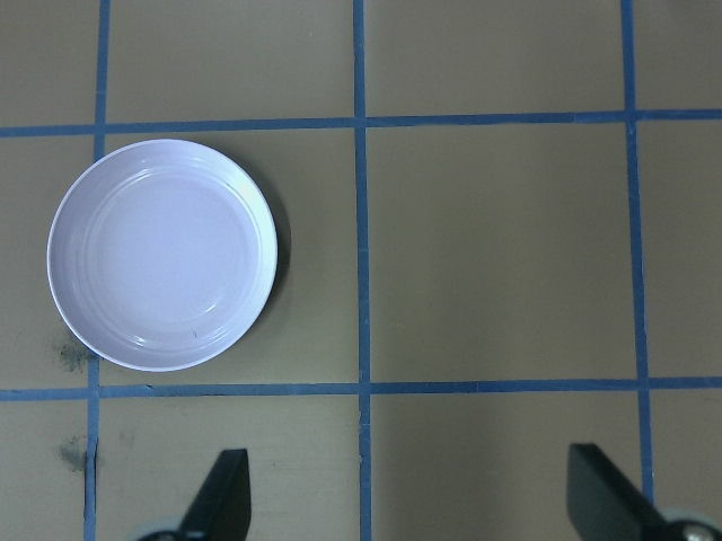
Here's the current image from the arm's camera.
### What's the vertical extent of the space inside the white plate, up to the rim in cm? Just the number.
2

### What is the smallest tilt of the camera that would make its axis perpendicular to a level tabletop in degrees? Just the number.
5

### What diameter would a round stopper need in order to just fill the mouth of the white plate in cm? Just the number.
19

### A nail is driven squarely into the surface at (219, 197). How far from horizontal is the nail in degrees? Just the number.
78

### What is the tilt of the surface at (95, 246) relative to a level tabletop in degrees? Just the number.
14

